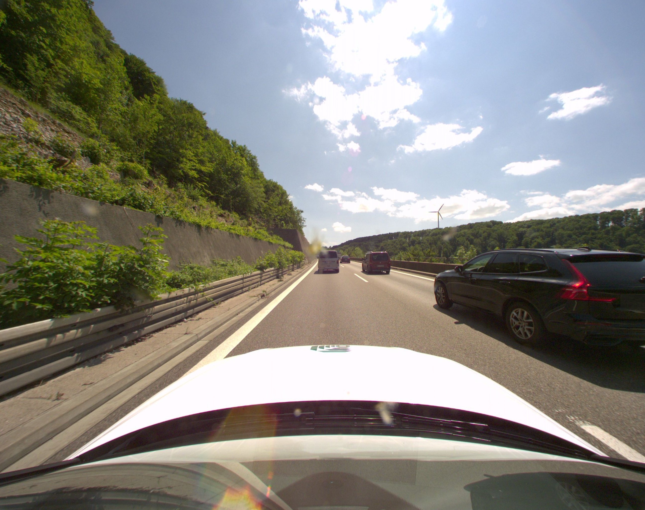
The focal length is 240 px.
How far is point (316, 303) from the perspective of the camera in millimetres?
7679

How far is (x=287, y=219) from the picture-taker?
66803 millimetres

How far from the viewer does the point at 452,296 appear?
6.40 m

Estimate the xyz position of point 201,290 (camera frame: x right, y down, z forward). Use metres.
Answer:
(-3.01, 0.89, 5.80)

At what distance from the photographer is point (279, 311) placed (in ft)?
22.1

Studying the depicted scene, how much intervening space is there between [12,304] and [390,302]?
25.1 ft

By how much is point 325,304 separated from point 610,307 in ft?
19.2

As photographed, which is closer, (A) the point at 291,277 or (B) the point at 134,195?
(B) the point at 134,195

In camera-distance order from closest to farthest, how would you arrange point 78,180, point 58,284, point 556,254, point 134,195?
point 58,284 < point 556,254 < point 78,180 < point 134,195

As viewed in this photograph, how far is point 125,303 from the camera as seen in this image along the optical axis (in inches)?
140

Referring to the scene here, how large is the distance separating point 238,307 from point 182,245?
3.73m

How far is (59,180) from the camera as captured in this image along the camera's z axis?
5.34 m

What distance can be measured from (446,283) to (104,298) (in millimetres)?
7267

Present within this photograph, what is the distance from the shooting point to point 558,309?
11.1 feet

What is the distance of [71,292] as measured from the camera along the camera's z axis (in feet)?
10.7

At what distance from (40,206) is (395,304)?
837 centimetres

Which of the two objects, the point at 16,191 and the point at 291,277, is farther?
the point at 291,277

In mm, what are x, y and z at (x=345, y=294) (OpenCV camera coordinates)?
(701, 1590, 9436)

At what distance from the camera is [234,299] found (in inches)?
304

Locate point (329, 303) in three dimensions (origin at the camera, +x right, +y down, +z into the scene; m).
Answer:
(0.06, 1.56, 7.62)

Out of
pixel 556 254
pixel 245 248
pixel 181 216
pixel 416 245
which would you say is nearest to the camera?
pixel 556 254

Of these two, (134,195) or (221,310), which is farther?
(134,195)

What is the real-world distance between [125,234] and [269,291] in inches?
204
